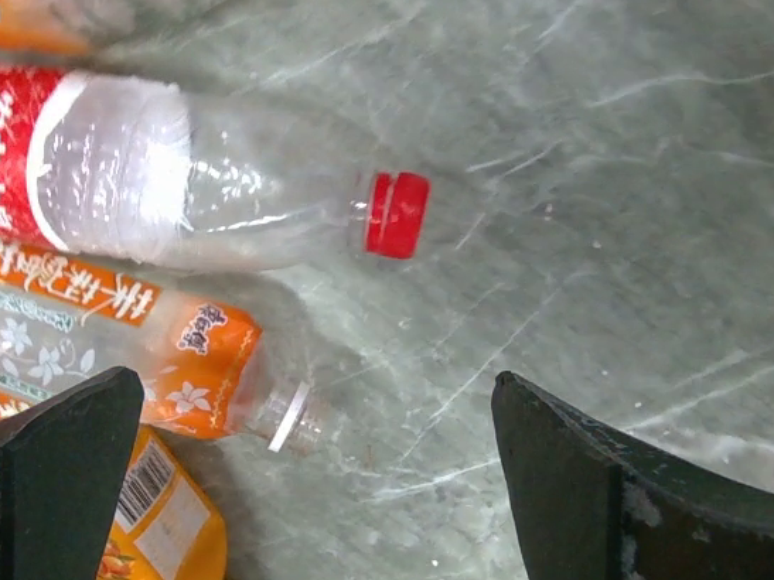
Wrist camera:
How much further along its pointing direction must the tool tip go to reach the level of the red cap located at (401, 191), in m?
0.090
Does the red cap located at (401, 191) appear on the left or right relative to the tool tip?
right
